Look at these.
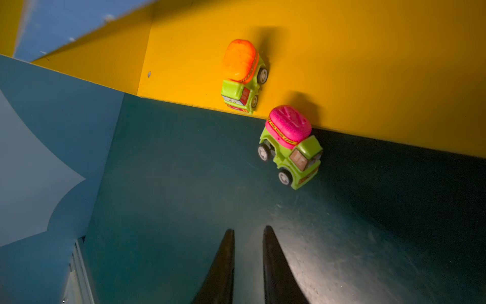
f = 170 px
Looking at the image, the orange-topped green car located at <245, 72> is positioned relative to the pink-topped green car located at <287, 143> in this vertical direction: up.
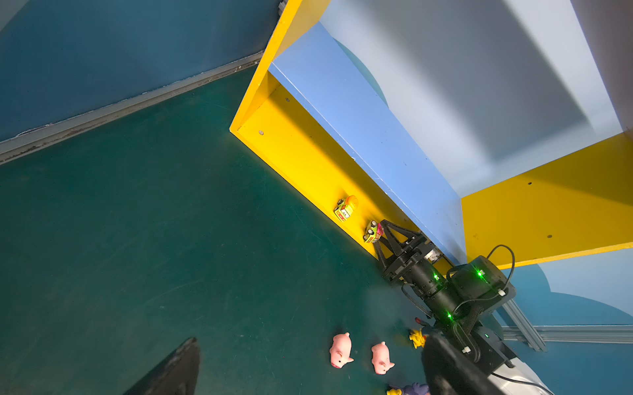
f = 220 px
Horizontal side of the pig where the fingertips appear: left
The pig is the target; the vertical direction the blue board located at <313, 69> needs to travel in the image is down.
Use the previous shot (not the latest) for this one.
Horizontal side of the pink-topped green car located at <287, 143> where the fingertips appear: left
